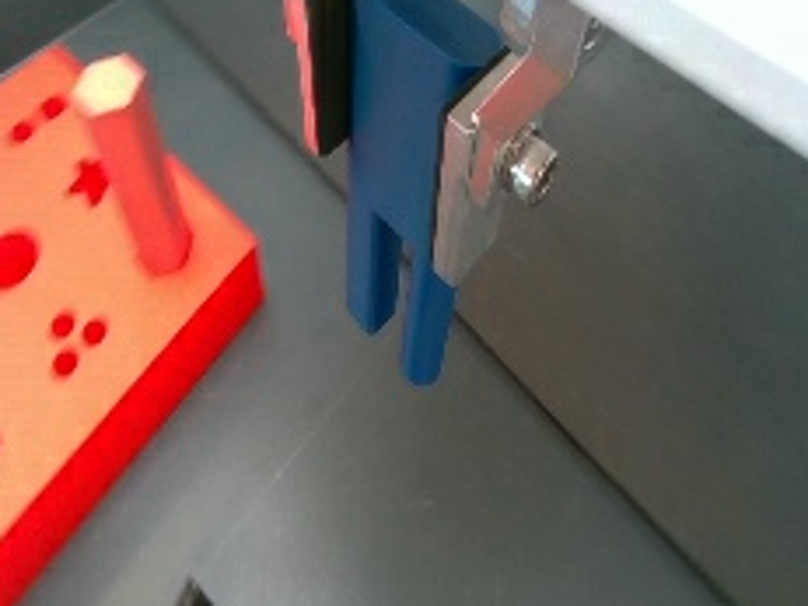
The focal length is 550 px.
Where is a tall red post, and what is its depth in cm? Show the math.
Pixel: (141, 159)
Edge pixels: (108, 177), (163, 154)
Span in pixels = sqrt((163 - 108)**2 + (177 - 154)**2) = 60 px
True span ~ 2.9 cm
Distance from the camera = focal length * true span / span in pixels = 550 * 2.9 / 60 = 26.6 cm
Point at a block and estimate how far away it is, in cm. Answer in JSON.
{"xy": [390, 187], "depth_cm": 14.6}
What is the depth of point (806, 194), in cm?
28.0
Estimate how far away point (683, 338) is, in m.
0.312
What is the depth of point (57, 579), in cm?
30.9
